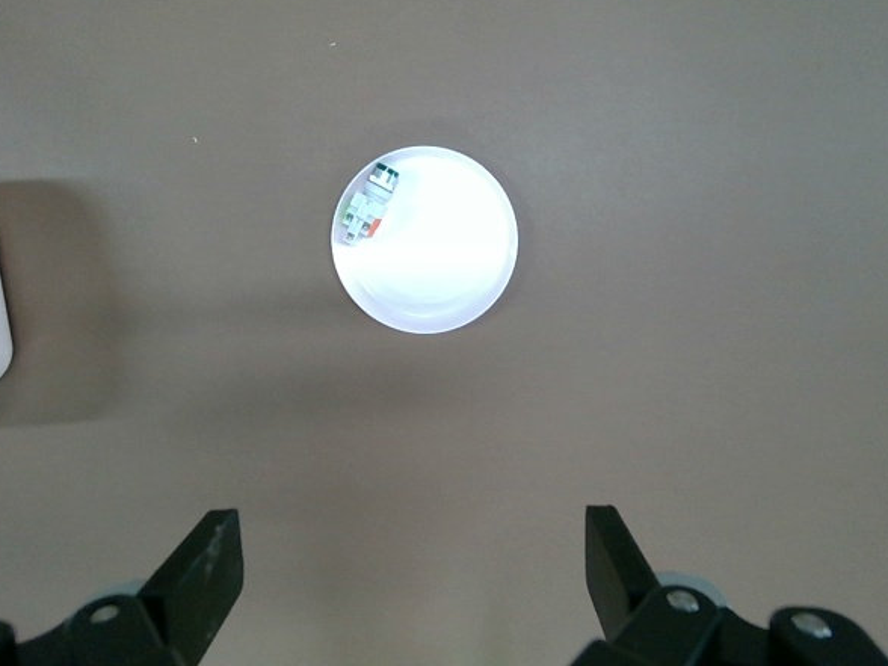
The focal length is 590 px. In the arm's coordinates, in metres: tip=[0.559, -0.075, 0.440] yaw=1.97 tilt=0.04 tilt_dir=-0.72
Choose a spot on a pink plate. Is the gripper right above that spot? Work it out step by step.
Pink plate: at (449, 281)
Spot straight below the gripper: (453, 307)
Offset right in the picture: about -0.004 m
Offset up in the picture: about 0.026 m
Picture right, in the arm's axes = (cos(yaw), sin(yaw)) = (cos(1.97), sin(1.97)) = (-0.389, 0.921)
Picture up, in the arm's axes = (-sin(yaw), cos(yaw)) = (-0.921, -0.389)
Move = offset right * picture right + offset up * picture up = -0.004 * (-0.389, 0.921) + 0.026 * (-0.921, -0.389) = (-0.022, -0.014) m
Goal = tip + move = (0.559, -0.075) + (-0.022, -0.014) = (0.537, -0.089) m
Distance to move = sqrt((-0.022)^2 + (-0.014)^2) = 0.026 m
Lined up (within 0.02 m)? 0.026 >= 0.02, so no
